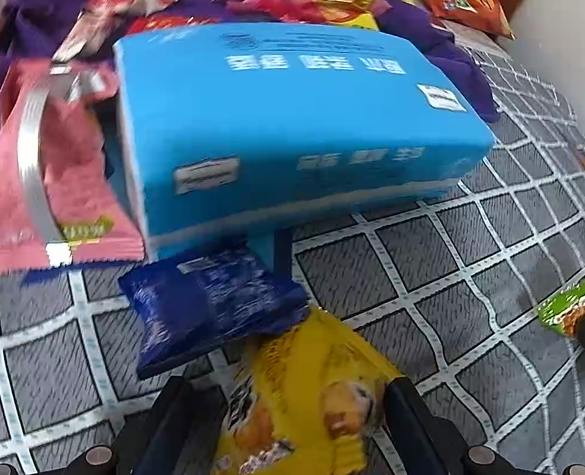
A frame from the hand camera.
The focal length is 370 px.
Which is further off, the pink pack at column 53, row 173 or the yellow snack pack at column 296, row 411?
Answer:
The pink pack
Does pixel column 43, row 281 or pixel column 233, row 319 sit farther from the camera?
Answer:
Pixel column 43, row 281
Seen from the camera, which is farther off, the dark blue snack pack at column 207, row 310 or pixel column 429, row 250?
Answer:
Pixel column 429, row 250
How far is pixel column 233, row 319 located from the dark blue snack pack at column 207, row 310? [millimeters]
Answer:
7 millimetres
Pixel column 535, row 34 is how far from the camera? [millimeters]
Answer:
473 millimetres
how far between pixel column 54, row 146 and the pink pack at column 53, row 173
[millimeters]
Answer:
10 millimetres
